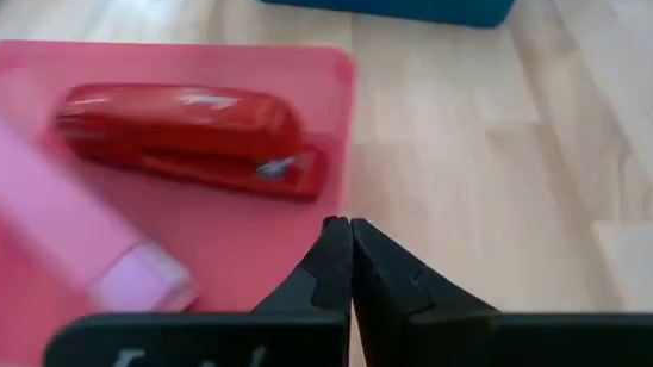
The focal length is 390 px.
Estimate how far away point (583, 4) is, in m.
0.344
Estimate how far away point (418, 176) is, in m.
0.244
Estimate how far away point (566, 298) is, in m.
0.194
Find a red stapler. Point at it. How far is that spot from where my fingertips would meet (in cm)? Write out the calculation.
Where the fingertips would meet: at (352, 239), depth ≈ 11.0 cm
Red stapler: at (190, 138), depth ≈ 22.1 cm
Forward = object depth - fingertip depth = 22.1 - 11.0 = 11.1 cm
Right of the fingertips ≈ -8.3 cm
Down from the fingertips ≈ -3.8 cm
Distance = √(forward² + right² + down²) = √(11.1² + (-8.3)² + (-3.8)²) = 14.4 cm
